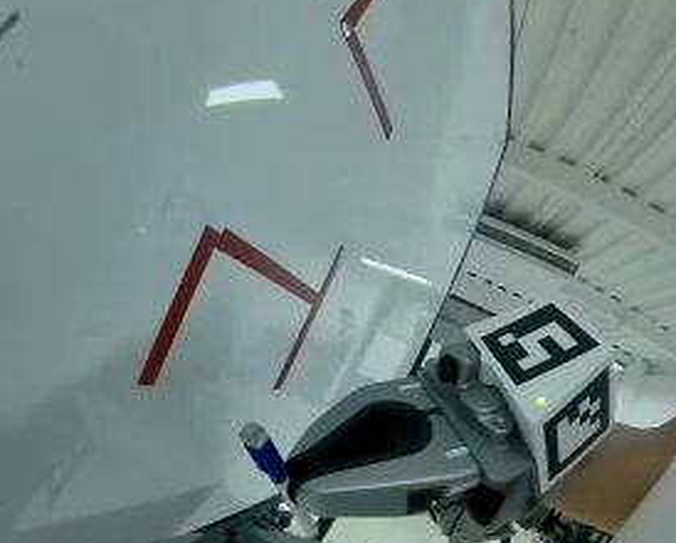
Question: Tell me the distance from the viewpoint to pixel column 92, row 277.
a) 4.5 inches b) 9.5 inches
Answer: a

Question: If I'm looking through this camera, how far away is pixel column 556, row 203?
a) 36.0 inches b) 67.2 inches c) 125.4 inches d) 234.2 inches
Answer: c

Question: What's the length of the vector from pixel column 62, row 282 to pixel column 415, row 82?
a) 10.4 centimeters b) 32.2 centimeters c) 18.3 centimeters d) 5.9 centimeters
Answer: b

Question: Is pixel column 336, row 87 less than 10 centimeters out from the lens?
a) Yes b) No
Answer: b

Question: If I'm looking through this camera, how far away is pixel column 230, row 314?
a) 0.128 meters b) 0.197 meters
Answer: b

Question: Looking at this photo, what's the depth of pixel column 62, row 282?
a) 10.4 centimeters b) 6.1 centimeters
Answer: a

